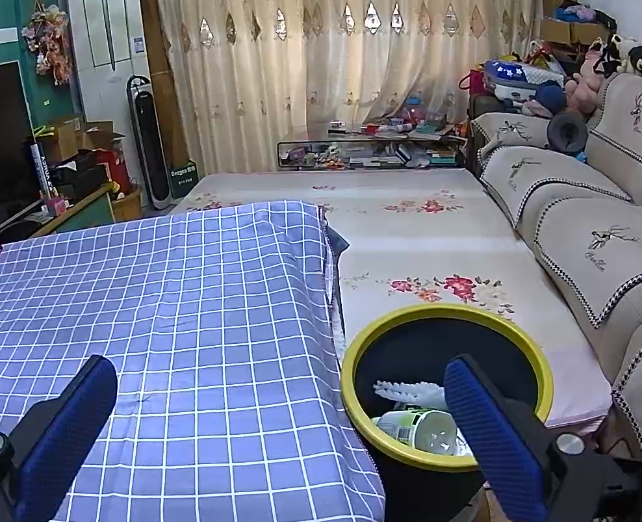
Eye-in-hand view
Find the real distance, not the image one, between the spot at (x=73, y=33) and the spot at (x=229, y=369). Give it in centimetres. About 269.2 cm.
Please report the distance between the lens and the spot at (x=197, y=394). Give it in centimetres. About 32.4 cm.
What's the distance from my viewpoint to the spot at (x=15, y=245) (centimetres)? About 55.2 cm.
camera to the spot at (x=299, y=105) distance pls
Give it in centimetres. About 278.7 cm.
